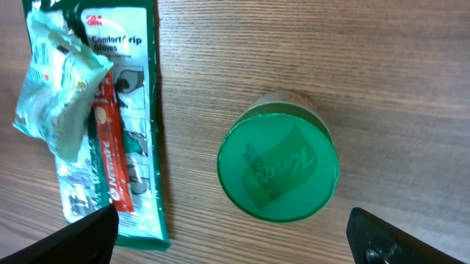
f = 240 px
[request] Which way should you move, and how far in each direction, so you point directly at the green-lidded jar located at (277, 165) in centimetres?
[reply] right 2.4, then up 0.3
[request] Which way should you move, and how far in each direction, so you point directly at the green packet located at (111, 23) in centimetres?
[reply] left 10.4, then up 7.2
[request] How much does the wrist need to advance for the fingertips to be even with the green packet located at (111, 23) in centimetres?
[reply] 15.0
[request] Distance the end effector must still advance to draw even with the green-lidded jar located at (277, 165) in centimetres?
[reply] 3.5
